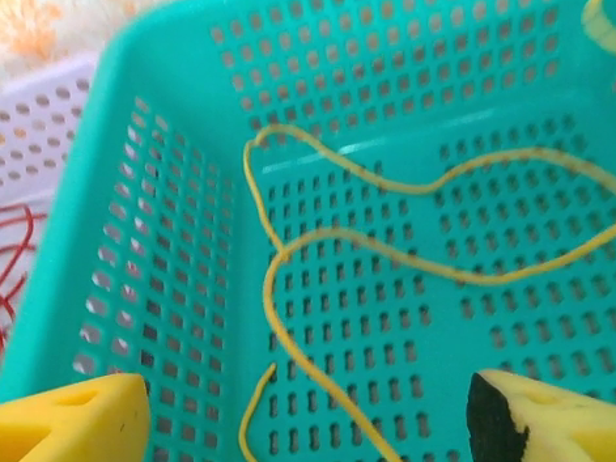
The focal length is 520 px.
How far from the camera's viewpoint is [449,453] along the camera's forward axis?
200mm

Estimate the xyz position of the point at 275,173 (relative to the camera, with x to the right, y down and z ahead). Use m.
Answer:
(-0.019, -0.034, 0.303)

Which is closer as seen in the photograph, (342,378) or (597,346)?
(597,346)

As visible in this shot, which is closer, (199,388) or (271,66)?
(199,388)

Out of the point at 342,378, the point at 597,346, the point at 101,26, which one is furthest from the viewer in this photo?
the point at 101,26

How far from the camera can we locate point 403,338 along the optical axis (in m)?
0.23

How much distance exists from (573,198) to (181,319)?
0.607 feet

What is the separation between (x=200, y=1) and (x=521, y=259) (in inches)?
7.59

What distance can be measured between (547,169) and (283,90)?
0.458ft

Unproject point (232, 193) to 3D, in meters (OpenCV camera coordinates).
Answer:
(-0.043, -0.022, 0.290)

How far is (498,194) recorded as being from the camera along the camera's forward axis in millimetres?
252

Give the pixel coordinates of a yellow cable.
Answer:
[416,189]

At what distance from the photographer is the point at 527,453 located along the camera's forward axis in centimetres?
7.2

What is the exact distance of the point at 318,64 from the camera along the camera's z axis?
26.5 centimetres

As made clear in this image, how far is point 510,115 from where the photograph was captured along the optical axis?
27.5 cm

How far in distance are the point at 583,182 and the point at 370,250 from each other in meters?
0.10

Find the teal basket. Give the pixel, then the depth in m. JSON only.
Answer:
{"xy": [169, 223], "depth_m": 0.232}

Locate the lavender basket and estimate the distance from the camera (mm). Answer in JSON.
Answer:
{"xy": [12, 117], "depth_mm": 317}

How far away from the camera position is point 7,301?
30.2 centimetres

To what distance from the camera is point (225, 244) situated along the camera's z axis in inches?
10.55
